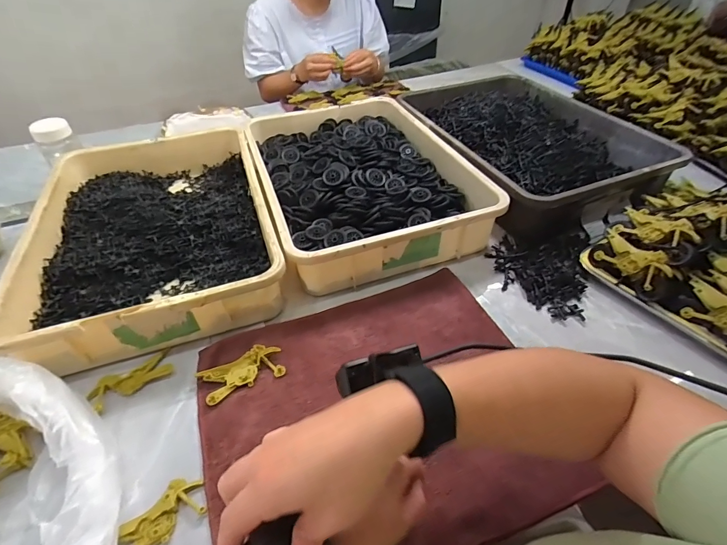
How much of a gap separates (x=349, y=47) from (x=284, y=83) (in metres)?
0.234

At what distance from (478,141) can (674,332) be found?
0.497m

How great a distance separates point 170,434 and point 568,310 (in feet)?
1.803

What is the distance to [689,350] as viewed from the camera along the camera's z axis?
1.697 ft

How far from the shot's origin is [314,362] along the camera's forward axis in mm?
503

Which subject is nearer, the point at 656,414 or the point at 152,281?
the point at 656,414

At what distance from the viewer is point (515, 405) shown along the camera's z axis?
0.859 ft

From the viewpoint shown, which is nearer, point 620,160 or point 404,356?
point 404,356

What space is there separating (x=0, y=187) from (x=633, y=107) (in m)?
1.468

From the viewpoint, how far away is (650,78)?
0.910 metres

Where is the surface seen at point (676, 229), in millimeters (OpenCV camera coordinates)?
(432, -59, 535)

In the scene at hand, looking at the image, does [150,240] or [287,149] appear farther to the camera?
[287,149]

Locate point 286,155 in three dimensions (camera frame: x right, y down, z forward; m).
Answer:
(-0.158, -0.242, 0.800)

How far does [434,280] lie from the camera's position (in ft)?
2.006

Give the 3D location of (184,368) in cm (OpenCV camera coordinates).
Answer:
(-23.6, 12.7, 51.3)

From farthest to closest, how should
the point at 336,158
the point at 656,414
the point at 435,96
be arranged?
the point at 435,96 > the point at 336,158 > the point at 656,414

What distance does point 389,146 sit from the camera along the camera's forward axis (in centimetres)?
81.4

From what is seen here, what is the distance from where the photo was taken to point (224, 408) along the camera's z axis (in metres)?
0.464

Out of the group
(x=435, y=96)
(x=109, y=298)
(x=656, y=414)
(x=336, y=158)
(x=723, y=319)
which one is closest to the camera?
(x=656, y=414)

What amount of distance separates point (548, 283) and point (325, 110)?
61.9cm

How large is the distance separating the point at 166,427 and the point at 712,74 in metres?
1.226

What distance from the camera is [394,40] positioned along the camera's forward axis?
2089 mm

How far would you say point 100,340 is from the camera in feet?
1.593
